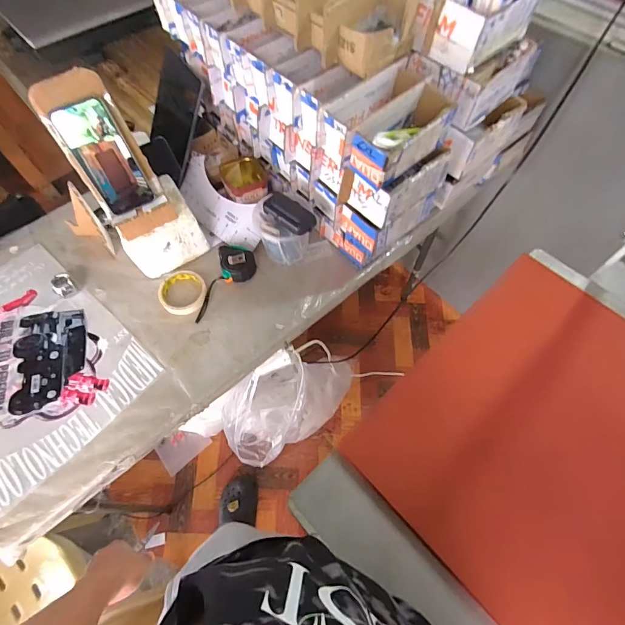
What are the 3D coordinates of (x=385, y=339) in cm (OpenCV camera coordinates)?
(30.8, 11.4, 157.2)

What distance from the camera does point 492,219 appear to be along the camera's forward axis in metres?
1.082

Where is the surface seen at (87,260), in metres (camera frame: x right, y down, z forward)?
(-0.495, -0.114, 0.820)

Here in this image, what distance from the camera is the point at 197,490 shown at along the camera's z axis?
51.80 inches

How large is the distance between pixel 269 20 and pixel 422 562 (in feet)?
2.651

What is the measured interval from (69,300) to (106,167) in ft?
1.031

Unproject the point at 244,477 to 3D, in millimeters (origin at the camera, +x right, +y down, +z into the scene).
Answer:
(-233, 569, 1285)

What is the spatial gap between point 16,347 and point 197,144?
59.3 cm

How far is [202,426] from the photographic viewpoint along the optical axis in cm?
126.0

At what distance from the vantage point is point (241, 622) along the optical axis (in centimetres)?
21.8

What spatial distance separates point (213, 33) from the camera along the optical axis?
0.636 metres

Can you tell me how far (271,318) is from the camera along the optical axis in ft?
2.388

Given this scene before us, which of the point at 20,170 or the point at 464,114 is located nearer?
the point at 464,114

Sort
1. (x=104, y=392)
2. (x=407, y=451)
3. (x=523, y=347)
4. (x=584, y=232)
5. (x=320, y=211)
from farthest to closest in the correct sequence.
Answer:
(x=584, y=232)
(x=320, y=211)
(x=104, y=392)
(x=523, y=347)
(x=407, y=451)

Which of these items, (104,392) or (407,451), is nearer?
(407,451)

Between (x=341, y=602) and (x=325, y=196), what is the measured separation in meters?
0.605

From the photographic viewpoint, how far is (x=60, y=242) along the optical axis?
84.3 cm

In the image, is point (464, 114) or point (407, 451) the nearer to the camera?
point (407, 451)

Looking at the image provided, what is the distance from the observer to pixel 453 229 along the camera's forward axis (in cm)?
121.5

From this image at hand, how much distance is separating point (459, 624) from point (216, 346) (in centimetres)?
53.5

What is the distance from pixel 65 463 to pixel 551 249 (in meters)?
1.237

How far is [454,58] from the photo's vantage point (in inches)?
21.82

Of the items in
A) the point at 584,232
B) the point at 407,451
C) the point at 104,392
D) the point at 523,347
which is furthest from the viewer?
the point at 584,232
